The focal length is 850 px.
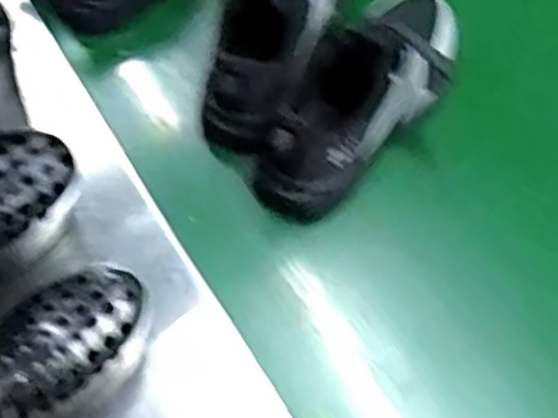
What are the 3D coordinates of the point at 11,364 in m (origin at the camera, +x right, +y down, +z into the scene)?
(-0.156, 0.091, 0.491)

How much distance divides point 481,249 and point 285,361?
171 millimetres

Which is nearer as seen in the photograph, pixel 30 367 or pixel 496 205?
pixel 30 367

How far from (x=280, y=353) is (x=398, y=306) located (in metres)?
0.096

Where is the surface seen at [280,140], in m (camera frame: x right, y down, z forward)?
(0.001, -0.049, 0.604)

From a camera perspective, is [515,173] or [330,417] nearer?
[330,417]

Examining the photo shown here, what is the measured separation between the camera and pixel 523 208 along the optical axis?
2.228 feet

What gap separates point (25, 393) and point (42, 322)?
0.045 meters

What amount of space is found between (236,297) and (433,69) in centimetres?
23.7

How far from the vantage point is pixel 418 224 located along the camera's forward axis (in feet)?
2.177

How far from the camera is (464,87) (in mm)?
749

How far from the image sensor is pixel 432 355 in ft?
2.071

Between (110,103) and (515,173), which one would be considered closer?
(515,173)

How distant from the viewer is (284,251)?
26.55 inches

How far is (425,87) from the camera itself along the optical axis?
2.217 feet

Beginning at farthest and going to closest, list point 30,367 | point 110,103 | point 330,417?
point 110,103, point 330,417, point 30,367

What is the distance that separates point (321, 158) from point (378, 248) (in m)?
0.090

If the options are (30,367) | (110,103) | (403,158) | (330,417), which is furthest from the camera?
(110,103)

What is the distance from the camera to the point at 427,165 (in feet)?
2.261

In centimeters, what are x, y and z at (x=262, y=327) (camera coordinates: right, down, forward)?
(-1.3, 9.2, 66.4)

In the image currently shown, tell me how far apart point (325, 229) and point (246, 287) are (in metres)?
0.077

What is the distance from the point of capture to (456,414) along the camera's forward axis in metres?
0.618

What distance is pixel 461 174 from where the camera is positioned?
0.689 meters
